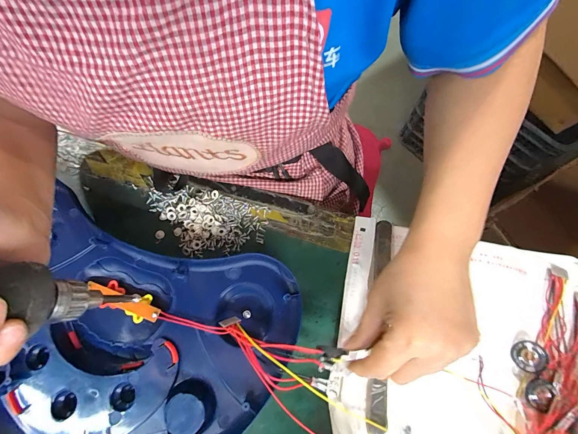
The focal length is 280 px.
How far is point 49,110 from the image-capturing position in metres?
0.184

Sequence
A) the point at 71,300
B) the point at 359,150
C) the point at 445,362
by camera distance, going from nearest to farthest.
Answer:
1. the point at 71,300
2. the point at 445,362
3. the point at 359,150

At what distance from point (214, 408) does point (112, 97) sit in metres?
0.252

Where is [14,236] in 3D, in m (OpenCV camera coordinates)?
(-0.155, 0.011, 0.159)

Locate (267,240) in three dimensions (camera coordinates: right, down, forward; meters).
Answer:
(-0.024, 0.027, 0.321)

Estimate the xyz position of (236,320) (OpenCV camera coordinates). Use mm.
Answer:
(-50, 97, 265)

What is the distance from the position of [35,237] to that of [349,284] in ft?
0.850

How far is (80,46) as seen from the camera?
14.6cm

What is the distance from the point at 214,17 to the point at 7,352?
0.192 m

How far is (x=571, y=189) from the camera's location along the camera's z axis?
0.951m

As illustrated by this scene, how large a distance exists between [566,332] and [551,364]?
0.038 metres

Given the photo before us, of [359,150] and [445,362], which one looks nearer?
[445,362]

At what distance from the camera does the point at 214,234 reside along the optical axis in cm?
31.9

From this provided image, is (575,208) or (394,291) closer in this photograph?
(394,291)

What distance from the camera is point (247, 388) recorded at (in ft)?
0.816

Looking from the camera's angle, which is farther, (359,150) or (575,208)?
(575,208)

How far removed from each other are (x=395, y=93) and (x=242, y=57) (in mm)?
1106

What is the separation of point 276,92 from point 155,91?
71mm

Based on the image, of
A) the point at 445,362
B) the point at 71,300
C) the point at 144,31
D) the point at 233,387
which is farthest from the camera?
the point at 233,387

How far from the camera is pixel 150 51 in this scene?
146 mm

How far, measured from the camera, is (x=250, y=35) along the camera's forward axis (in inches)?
5.72

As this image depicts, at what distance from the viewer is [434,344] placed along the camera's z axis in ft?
0.587

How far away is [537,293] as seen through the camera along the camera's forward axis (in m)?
0.291
